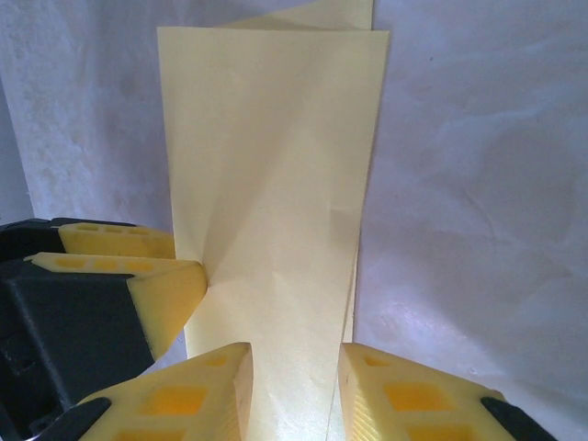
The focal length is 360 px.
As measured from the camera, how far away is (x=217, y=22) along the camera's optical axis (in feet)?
0.459

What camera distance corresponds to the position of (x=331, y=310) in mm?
130

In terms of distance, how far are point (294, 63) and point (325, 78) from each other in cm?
1.4

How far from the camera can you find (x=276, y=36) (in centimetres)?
12.0

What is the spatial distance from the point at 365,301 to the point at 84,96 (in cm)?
26.0

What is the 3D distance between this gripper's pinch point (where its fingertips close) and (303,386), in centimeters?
6.8

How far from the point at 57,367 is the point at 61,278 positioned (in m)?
0.032

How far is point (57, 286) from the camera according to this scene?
118 mm

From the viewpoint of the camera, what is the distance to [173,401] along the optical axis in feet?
0.234

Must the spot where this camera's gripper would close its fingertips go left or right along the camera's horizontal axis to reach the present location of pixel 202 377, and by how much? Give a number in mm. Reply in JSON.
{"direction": "left", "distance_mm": 19}

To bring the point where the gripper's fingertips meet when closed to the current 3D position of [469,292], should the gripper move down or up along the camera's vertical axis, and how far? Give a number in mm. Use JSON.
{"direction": "up", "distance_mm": 18}

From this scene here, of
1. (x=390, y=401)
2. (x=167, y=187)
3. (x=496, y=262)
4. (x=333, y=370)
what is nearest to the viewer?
(x=390, y=401)

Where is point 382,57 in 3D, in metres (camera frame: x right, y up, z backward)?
(0.023, 0.044, -0.095)

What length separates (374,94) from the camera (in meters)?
0.099

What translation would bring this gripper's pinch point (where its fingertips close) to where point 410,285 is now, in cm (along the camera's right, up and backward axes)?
(3.3, 1.8, -1.2)

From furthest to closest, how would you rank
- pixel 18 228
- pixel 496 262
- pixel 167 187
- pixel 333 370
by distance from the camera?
1. pixel 167 187
2. pixel 18 228
3. pixel 333 370
4. pixel 496 262

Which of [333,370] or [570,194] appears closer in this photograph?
[570,194]

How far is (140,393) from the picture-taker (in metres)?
0.066

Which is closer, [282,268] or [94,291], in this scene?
[94,291]

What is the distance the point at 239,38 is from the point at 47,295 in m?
0.111

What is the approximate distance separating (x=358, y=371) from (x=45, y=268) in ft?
0.368

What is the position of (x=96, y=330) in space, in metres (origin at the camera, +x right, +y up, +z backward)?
(-0.069, -0.037, -0.125)

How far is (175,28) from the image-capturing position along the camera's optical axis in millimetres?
161

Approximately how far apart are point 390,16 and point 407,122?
0.027 metres

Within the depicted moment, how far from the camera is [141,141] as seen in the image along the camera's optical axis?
0.694 feet

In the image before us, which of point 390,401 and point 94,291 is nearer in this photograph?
point 390,401

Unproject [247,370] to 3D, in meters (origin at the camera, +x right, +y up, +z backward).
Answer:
(-0.011, -0.034, -0.085)
